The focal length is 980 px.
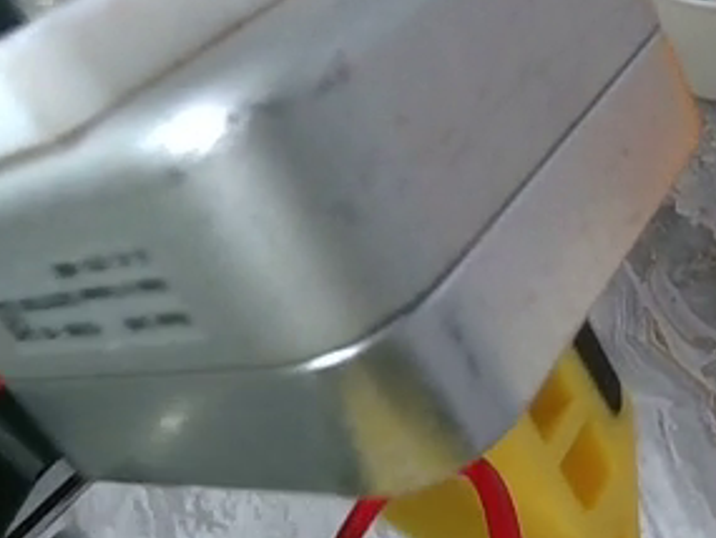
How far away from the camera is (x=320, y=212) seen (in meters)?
0.058

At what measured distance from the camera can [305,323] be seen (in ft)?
0.204

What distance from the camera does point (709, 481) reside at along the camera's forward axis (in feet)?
1.110

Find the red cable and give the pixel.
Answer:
(493, 526)

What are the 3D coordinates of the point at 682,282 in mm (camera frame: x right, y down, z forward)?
(128, 6, 376)

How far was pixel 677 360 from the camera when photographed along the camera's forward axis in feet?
1.189

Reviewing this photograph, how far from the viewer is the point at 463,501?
146mm

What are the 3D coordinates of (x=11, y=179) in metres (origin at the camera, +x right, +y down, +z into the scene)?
(-0.023, -0.006, 0.069)

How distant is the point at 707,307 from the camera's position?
0.368 m

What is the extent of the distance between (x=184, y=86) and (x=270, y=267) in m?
0.012

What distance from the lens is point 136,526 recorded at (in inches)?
15.88

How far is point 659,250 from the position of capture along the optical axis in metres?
0.385
